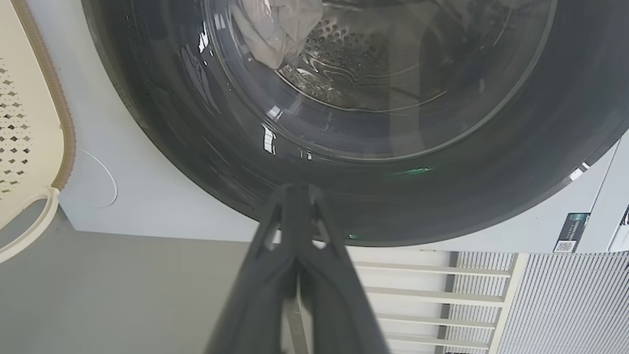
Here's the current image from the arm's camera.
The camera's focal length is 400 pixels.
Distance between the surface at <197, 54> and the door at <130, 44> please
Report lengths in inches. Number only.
2.1
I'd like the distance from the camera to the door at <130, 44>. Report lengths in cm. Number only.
30.9
